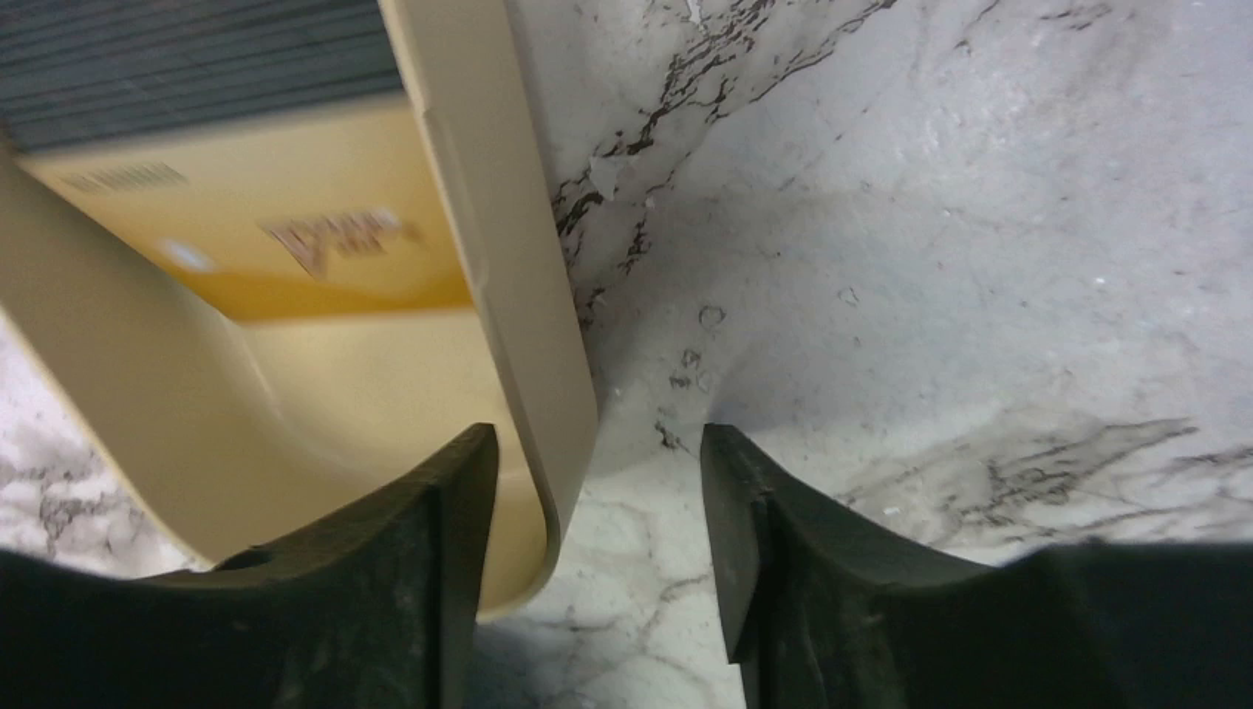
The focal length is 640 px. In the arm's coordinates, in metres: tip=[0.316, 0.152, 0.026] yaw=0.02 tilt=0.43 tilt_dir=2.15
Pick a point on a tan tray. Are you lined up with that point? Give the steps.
Tan tray: pixel (254, 420)
Where the gripper would land: (601, 437)
Error right in the image ≈ -0.092 m
Error up in the image ≈ -0.006 m (measured parallel to the ground, though from here the point appears above the landing spot)
Image right, in the arm's axes = (cos(yaw), sin(yaw)) = (cos(0.02), sin(0.02)) = (1.000, 0.020)
Image up, in the arm's axes = (-sin(yaw), cos(yaw)) = (-0.020, 1.000)
Move = error right × image right + error up × image up = -0.092 × (1.000, 0.020) + (-0.006) × (-0.020, 1.000) = (-0.092, -0.008) m
Goal = tip + move = (0.316, 0.152) + (-0.092, -0.008) = (0.224, 0.144) m
Length of the move = √((-0.092)² + (-0.008)²) = 0.092 m
Lined up (within 0.02 m)? 0.092 ≥ 0.02, so no
